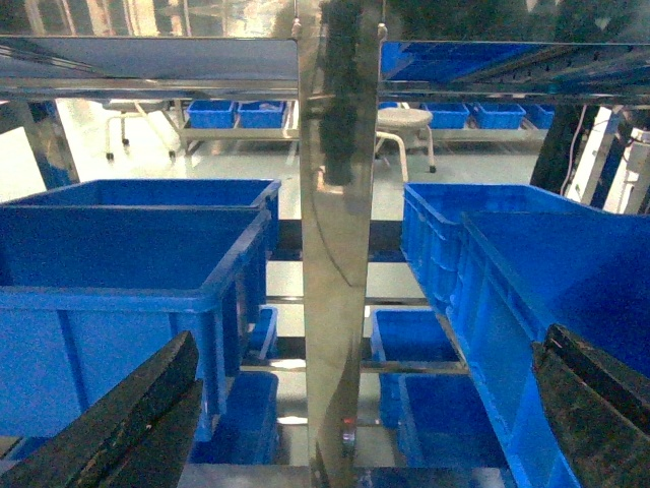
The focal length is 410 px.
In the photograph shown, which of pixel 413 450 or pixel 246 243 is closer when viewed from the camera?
pixel 246 243

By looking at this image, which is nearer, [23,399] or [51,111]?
[23,399]

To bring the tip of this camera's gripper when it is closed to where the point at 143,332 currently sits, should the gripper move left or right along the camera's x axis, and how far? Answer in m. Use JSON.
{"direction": "left", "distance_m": 0.178}

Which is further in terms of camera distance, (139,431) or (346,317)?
(346,317)

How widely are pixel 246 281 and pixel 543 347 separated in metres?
0.46

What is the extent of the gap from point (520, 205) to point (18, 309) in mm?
1018

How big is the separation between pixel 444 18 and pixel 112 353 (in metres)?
0.37

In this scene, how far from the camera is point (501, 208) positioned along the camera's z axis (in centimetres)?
103.5

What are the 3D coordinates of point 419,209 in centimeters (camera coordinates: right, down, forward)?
(16.7, -8.5, 80.2)

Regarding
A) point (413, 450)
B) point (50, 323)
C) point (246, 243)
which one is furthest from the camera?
point (413, 450)

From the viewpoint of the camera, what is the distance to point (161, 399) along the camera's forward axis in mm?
83

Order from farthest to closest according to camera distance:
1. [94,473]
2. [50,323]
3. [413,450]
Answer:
[413,450] → [50,323] → [94,473]

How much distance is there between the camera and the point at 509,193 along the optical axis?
1.03 m

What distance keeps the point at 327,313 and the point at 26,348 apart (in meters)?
0.30

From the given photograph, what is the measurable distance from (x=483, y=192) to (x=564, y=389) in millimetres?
1016

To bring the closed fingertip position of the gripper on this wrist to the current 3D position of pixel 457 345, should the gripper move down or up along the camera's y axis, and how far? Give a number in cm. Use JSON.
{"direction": "down", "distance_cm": 10.9}

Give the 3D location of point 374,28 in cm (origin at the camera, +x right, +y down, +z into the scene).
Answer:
(1.7, -9.6, 17.4)

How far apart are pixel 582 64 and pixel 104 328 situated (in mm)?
472

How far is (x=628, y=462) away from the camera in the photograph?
7.1cm

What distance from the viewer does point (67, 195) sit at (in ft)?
2.90

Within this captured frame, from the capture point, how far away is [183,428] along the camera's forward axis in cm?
9.3

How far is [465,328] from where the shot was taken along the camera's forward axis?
0.56 meters

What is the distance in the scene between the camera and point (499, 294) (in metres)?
0.44

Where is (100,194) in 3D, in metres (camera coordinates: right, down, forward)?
(-0.577, -0.145, 1.006)

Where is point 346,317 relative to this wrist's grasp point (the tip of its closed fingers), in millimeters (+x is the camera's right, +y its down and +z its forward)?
(-1, 17, 151)

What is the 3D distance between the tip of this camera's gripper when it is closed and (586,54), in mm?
335

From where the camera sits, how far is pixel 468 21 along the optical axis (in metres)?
0.17
